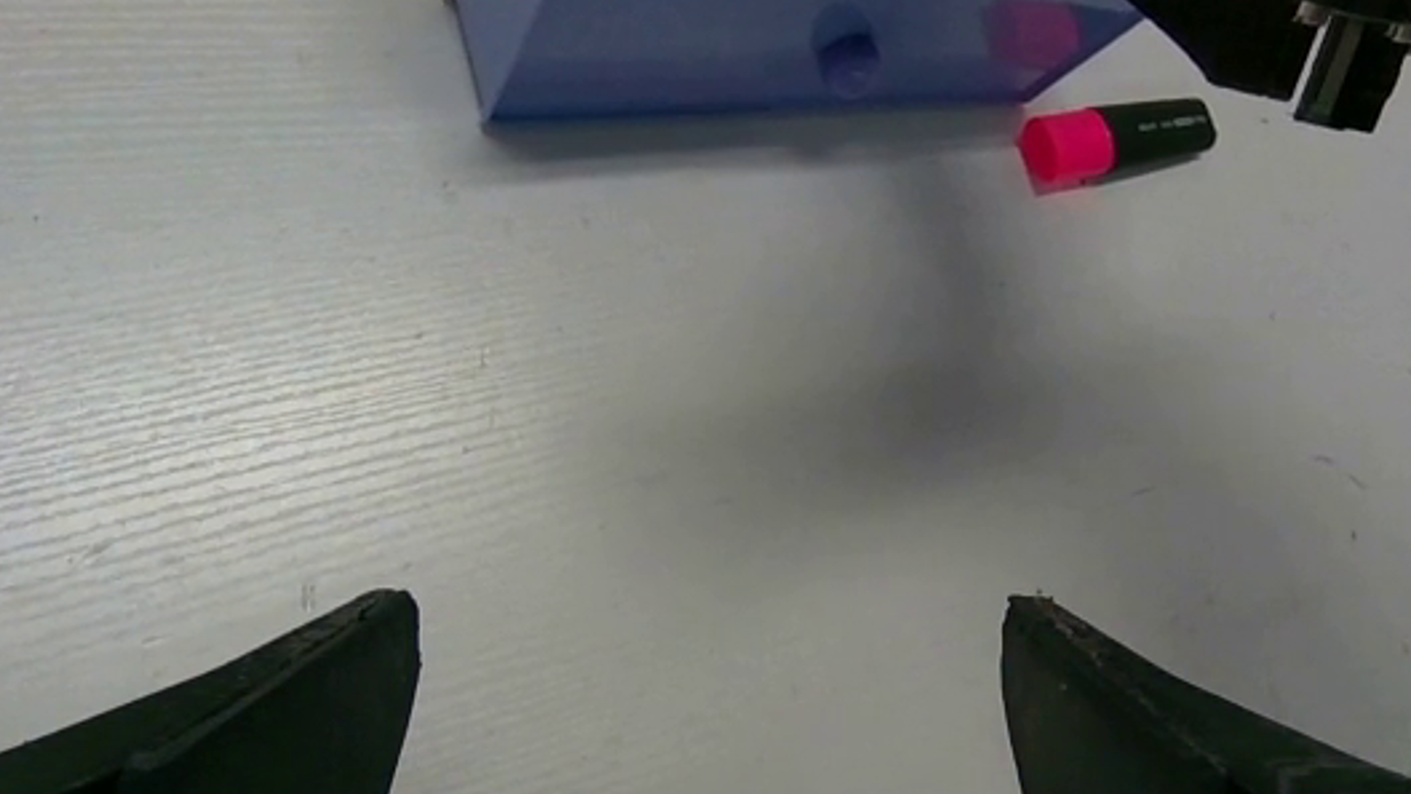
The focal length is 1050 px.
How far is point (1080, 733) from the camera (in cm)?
11.4
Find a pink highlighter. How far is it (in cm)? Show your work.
Position in the image: (1072, 148)
Endpoints: (1109, 104), (1124, 172)
Apparent size = sqrt((1124 - 1109)**2 + (172 - 104)**2) = 70 px
True size ~ 2.7 cm
Depth = focal length * true size / apparent size = 1050 * 2.7 / 70 = 40.5 cm
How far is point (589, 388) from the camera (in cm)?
31.4
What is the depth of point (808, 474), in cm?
34.2
